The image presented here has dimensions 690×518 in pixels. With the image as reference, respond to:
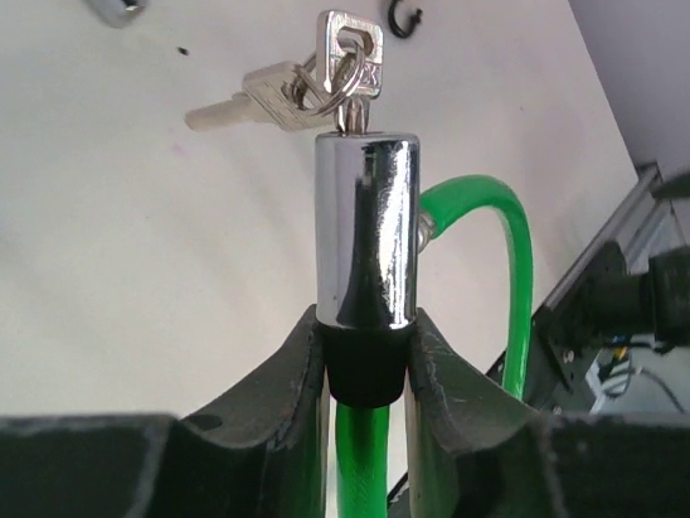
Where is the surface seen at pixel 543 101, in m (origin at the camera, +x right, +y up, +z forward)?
(0.218, 0.173, 0.578)

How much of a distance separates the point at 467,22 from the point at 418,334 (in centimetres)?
47.8

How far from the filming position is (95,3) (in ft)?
0.937

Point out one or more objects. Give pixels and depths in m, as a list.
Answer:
- key (350, 53): 0.110 m
- chrome lock cylinder (365, 230): 0.111 m

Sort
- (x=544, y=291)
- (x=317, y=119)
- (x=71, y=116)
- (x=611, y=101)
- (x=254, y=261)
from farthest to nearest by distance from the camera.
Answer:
(x=611, y=101) > (x=544, y=291) > (x=254, y=261) > (x=71, y=116) > (x=317, y=119)

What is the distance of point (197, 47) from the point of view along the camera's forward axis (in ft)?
1.081

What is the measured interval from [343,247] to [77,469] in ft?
0.268

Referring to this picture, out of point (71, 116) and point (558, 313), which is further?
point (558, 313)

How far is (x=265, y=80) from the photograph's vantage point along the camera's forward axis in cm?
11.8

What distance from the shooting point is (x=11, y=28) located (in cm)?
26.9

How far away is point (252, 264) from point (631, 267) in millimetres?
513

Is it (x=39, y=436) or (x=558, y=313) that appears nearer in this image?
(x=39, y=436)

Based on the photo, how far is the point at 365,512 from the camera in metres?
0.117

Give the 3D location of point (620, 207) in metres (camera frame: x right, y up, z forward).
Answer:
(0.345, 0.065, 0.655)

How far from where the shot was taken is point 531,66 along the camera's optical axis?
574mm

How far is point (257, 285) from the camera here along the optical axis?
1.078ft

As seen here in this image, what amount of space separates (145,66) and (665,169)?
2.321 ft

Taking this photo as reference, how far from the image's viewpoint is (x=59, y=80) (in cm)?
27.8
